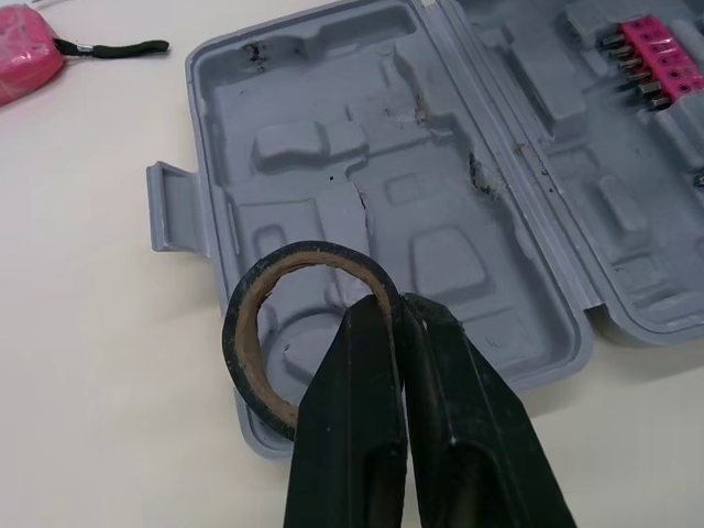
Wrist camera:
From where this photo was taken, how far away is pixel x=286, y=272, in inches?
3.5 in
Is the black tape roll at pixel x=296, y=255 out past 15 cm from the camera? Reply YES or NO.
NO
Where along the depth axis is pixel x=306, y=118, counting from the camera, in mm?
205 mm
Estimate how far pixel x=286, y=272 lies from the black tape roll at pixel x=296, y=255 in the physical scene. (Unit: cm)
0.4 cm
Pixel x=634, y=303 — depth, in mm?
152 mm
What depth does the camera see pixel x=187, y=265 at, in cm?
18.7 cm
